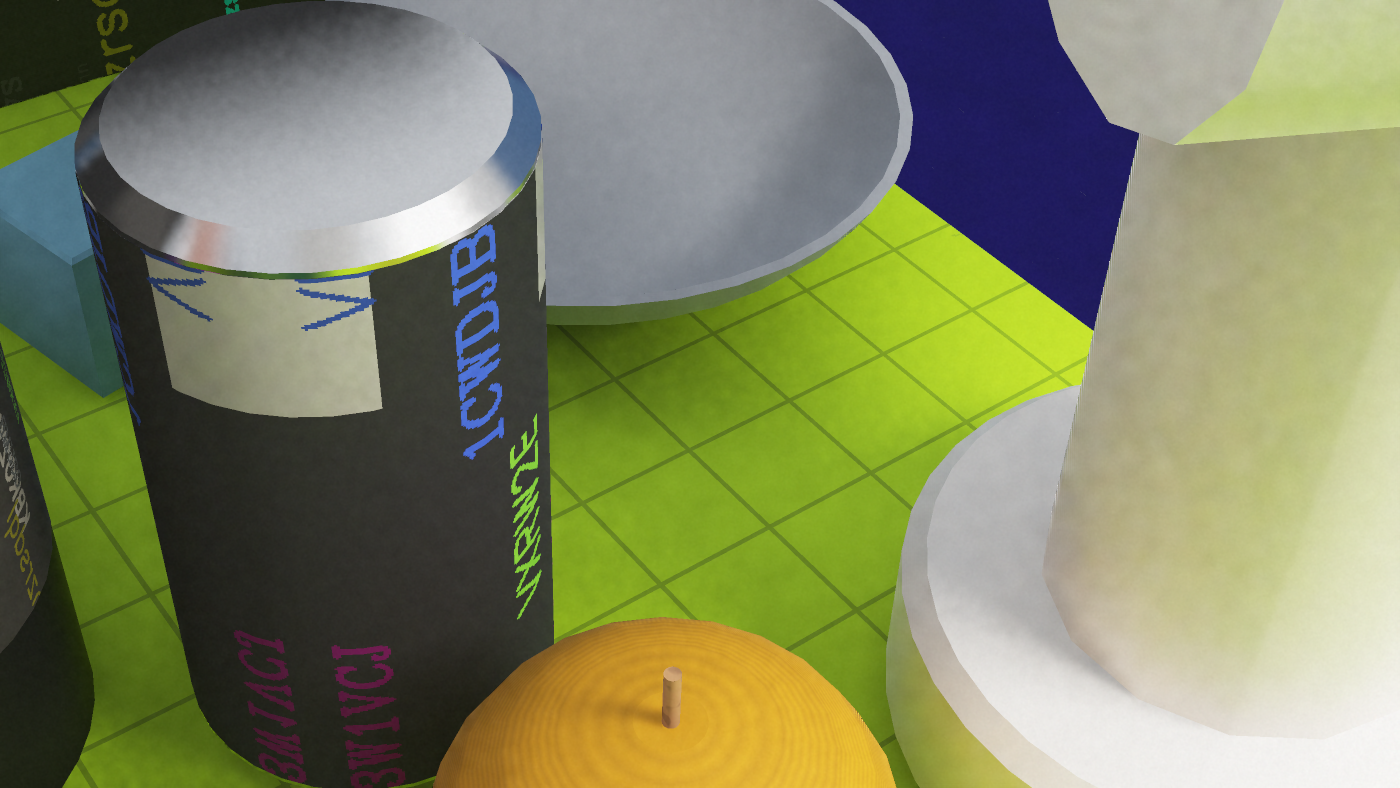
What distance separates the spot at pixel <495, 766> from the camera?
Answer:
Maybe 261 mm.
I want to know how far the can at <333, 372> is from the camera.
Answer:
Maybe 259 mm.
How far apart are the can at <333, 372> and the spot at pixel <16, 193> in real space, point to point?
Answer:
Close to 164 mm.
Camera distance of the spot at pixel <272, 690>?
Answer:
307 mm or so.
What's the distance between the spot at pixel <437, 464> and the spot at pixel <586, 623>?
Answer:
Around 89 mm, point to point.
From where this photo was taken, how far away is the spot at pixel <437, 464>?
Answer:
Approximately 278 mm.
